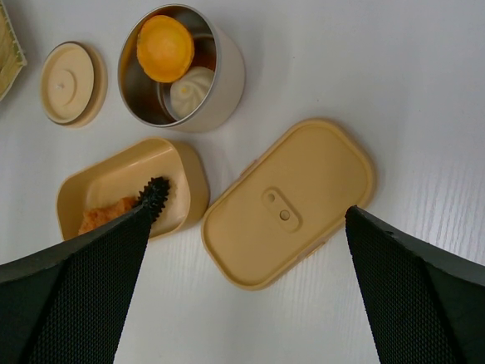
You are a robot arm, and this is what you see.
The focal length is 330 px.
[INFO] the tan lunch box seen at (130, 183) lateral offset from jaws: left 14 cm
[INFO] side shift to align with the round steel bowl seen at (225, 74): left 2 cm
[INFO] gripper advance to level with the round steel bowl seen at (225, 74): 17 cm
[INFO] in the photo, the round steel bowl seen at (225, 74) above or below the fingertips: above
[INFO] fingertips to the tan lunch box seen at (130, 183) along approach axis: 15 cm
